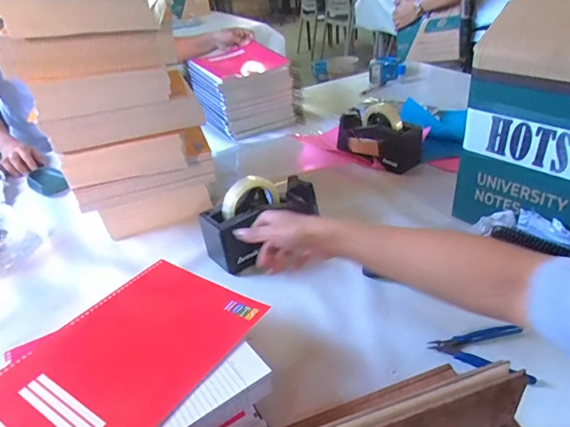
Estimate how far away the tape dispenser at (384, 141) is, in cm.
96.4
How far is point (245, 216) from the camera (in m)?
0.652
